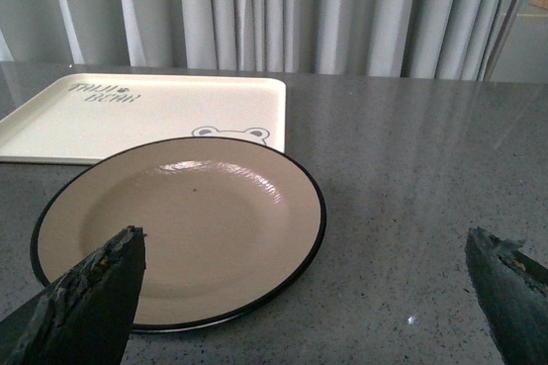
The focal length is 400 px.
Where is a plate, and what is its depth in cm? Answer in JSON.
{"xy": [230, 214], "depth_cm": 34.0}
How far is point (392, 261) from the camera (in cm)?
32.4
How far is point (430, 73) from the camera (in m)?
0.70
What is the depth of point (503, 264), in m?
0.08
